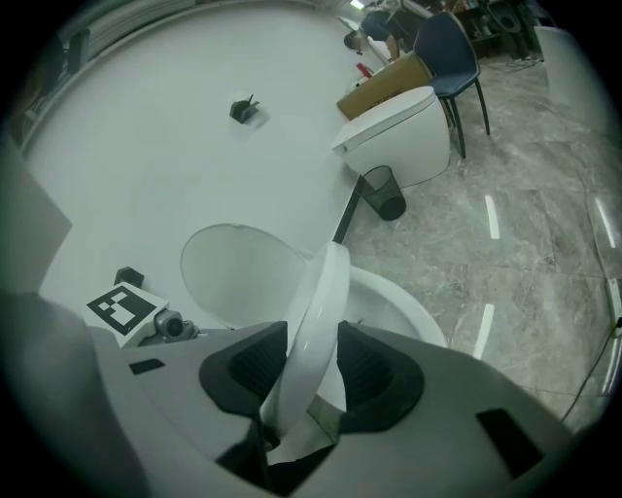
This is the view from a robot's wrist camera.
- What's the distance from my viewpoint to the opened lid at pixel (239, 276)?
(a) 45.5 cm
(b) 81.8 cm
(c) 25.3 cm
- a
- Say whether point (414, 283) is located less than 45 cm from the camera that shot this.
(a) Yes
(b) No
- b
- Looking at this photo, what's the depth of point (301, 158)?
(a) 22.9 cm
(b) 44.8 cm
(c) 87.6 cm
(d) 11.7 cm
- c
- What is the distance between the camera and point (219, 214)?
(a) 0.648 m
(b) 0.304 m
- a
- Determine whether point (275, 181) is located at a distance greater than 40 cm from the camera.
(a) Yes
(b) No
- a
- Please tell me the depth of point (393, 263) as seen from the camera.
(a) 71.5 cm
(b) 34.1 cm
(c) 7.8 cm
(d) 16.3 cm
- a
